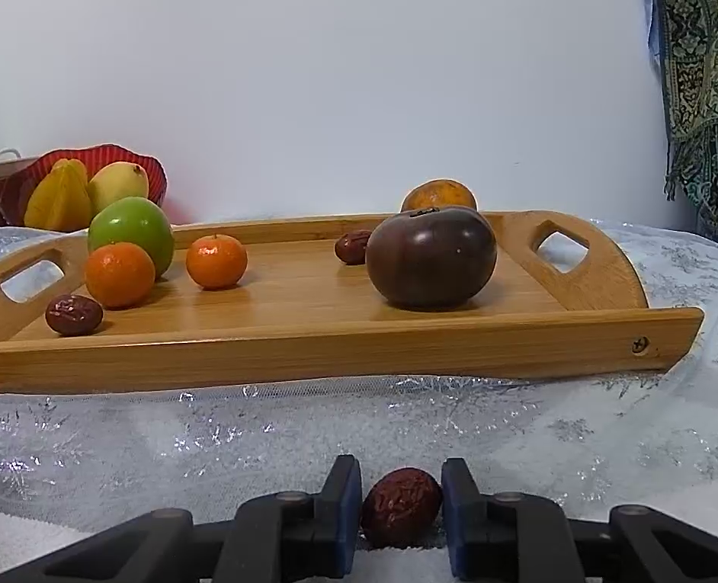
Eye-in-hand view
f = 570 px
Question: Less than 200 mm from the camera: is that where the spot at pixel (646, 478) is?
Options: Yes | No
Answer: Yes

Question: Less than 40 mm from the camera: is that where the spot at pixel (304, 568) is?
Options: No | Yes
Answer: No

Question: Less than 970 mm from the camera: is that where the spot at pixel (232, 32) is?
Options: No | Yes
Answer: Yes

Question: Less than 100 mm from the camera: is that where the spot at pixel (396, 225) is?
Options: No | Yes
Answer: No

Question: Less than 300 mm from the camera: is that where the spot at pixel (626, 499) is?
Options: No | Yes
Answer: Yes

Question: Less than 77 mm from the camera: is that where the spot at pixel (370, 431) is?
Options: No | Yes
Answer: No

